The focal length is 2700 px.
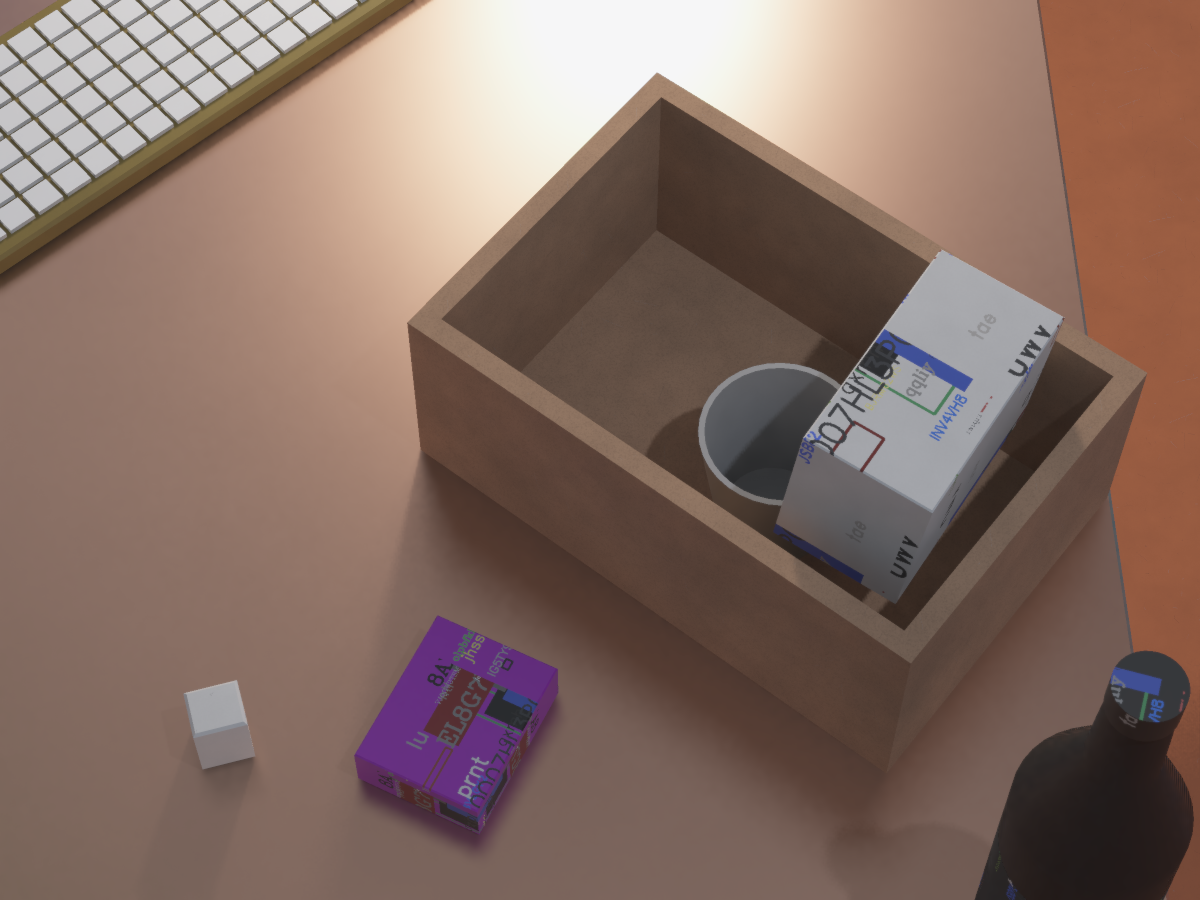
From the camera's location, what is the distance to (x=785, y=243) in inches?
55.72

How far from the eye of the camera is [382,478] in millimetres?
1414

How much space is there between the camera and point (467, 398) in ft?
4.39

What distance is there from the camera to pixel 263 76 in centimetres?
153.5

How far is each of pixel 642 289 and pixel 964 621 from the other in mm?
300

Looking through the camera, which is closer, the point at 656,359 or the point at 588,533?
the point at 588,533

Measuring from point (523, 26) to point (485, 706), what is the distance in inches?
17.82

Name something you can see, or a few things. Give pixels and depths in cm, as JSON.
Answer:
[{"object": "block", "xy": [219, 724], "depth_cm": 129.8}, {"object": "bottle", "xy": [1100, 799], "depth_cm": 106.9}]

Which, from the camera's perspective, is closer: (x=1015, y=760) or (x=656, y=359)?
(x=1015, y=760)

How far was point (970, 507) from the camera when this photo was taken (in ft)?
4.60

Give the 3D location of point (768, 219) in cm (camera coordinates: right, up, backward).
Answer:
(8.8, 12.0, -141.0)

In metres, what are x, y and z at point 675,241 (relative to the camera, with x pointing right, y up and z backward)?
(0.042, 0.115, -1.489)

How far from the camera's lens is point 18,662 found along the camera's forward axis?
1.36m

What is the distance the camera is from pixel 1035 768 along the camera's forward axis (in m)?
1.11

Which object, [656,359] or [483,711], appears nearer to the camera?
[483,711]

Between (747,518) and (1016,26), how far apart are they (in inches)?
15.94

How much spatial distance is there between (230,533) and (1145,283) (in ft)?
3.52

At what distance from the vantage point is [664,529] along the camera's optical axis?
1.30 m
